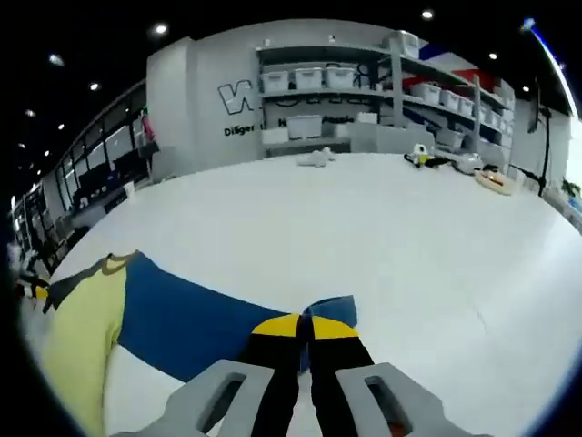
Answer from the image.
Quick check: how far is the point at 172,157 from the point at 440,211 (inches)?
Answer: ~101.8 inches
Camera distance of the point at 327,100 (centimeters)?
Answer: ~211.7 centimeters
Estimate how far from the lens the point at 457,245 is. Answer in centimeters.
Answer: ~25.3 centimeters
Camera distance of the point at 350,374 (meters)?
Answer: ~0.052 meters
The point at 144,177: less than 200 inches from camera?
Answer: yep
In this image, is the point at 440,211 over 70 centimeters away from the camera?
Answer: nope
